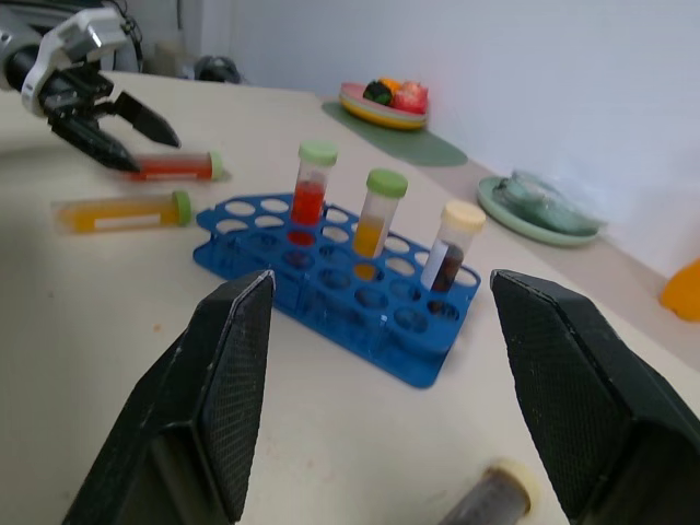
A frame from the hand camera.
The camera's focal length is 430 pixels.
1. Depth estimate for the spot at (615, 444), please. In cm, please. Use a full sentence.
Looking through the camera, the spot at (615, 444) is about 6.0 centimeters away.
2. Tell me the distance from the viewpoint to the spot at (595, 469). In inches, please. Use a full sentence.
The camera is separated from the spot at (595, 469) by 2.5 inches.
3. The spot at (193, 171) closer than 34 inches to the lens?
yes
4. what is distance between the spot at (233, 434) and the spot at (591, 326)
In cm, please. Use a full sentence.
distance from the spot at (233, 434) to the spot at (591, 326) is roughly 6.1 centimeters
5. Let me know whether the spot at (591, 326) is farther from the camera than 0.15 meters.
no
